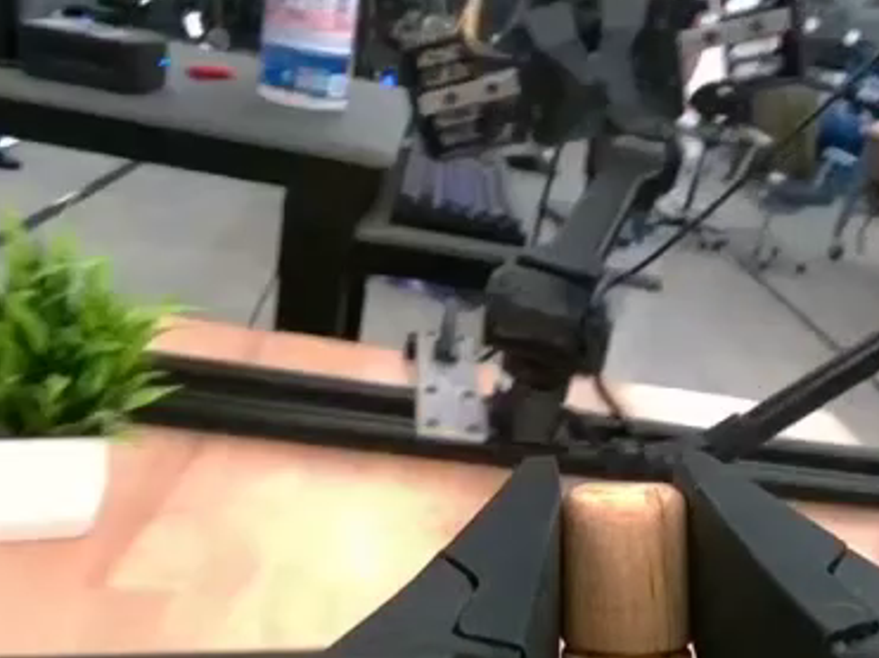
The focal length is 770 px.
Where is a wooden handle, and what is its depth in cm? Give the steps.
Pixel: (621, 517)
Edges: (625, 484), (625, 654)
Size in pixels = 654 - 484 = 170 px
True size ≈ 1.9 cm
Distance = focal length × true size / size in pixels = 770 × 1.9 / 170 = 8.6 cm
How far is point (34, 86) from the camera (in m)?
0.76
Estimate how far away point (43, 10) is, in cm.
80.2
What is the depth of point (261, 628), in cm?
38.2
